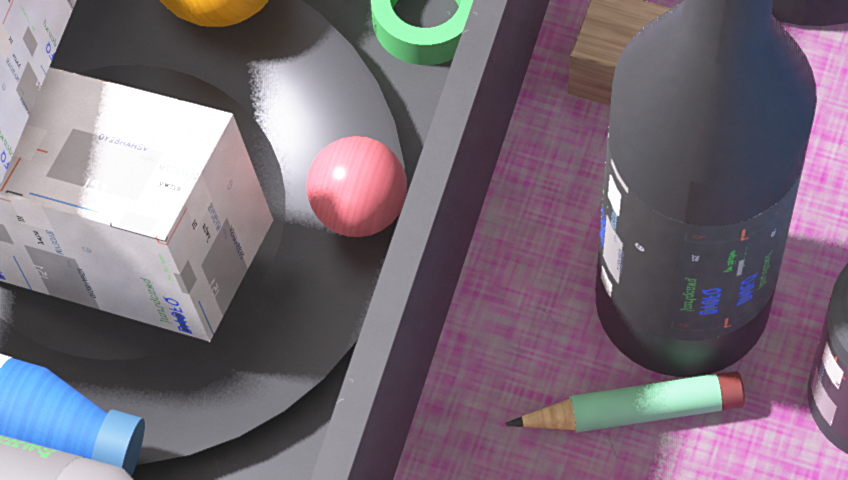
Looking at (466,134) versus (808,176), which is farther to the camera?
(808,176)

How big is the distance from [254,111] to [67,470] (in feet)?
0.766

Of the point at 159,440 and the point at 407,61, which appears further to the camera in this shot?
the point at 407,61

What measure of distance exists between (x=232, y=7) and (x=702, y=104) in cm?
28.4

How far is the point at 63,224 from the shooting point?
1.127m

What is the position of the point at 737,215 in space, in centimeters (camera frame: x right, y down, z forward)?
(11.8, -0.9, 105.0)

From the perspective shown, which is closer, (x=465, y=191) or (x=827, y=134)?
(x=465, y=191)

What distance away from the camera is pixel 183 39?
4.113 feet

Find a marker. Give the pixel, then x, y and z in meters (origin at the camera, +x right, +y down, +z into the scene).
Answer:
(640, 404), at (0.091, 0.069, 1.170)

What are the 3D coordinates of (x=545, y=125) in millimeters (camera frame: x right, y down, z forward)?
(54, -51, 1244)

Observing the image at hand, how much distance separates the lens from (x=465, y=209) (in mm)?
1175

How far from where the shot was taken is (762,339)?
119.8 centimetres

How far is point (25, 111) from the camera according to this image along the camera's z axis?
3.698 ft

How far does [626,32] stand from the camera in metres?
1.222

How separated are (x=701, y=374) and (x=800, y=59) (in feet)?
0.678

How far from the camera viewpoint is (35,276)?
118.1 centimetres

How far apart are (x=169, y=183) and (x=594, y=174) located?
213mm

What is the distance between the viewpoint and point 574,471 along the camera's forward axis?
1.174 metres
